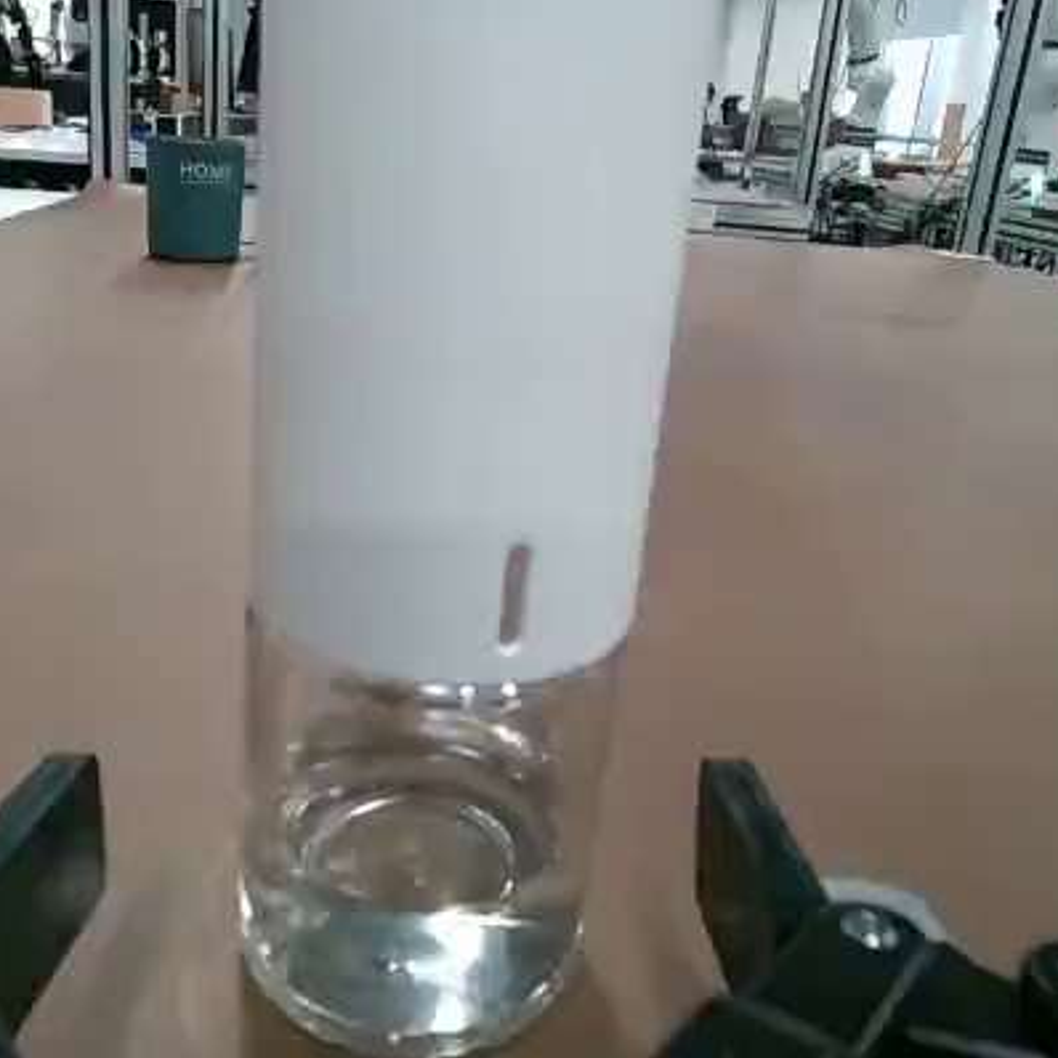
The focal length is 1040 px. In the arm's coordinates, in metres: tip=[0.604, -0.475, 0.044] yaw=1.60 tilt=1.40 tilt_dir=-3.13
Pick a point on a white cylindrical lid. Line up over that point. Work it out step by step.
White cylindrical lid: at (490, 17)
Where the gripper would land: (393, 1023)
Offset right in the picture ≈ 0.005 m
Offset up in the picture ≈ -0.011 m (measured in the arm's xy plane; from this camera angle, the point appears above the landing spot)
Picture right, in the arm's axes = (cos(yaw), sin(yaw)) = (cos(1.60), sin(1.60)) = (-0.029, 1.000)
Picture up, in the arm's axes = (-sin(yaw), cos(yaw)) = (-1.000, -0.029)
Move = offset right × picture right + offset up × picture up = 0.005 × (-0.029, 1.000) + (-0.011) × (-1.000, -0.029) = (0.011, 0.005) m
Goal = tip + move = (0.604, -0.475) + (0.011, 0.005) = (0.615, -0.470) m
Distance to move = √(0.011² + 0.005²) = 0.012 m
Lined up to begin with (within 0.02 m)? 0.012 < 0.02, so yes
